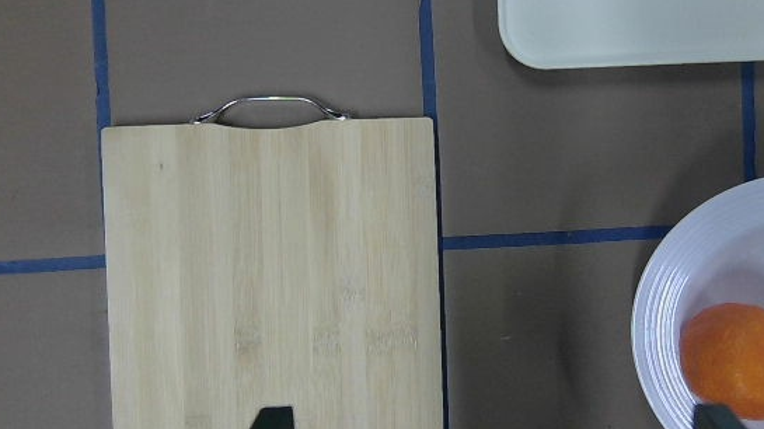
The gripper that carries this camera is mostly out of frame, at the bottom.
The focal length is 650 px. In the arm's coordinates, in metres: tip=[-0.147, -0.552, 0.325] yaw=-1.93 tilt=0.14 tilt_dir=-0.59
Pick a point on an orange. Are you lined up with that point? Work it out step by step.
Orange: pixel (746, 358)
Going straight down, the gripper lands at: (444, 275)
Gap right in the picture ≈ 0.196 m
Gap up in the picture ≈ -0.052 m
Picture right, in the arm's axes = (cos(yaw), sin(yaw)) = (cos(-1.93), sin(-1.93)) = (-0.352, -0.936)
Picture up, in the arm's axes = (-sin(yaw), cos(yaw)) = (0.936, -0.352)
Move = gap right × picture right + gap up × picture up = 0.196 × (-0.352, -0.936) + (-0.052) × (0.936, -0.352) = (-0.118, -0.165) m
Target = tip + move = (-0.147, -0.552) + (-0.118, -0.165) = (-0.265, -0.717) m
Distance to move = √((-0.118)² + (-0.165)²) = 0.203 m
Lined up (within 0.02 m)? 0.203 ≥ 0.02, so no
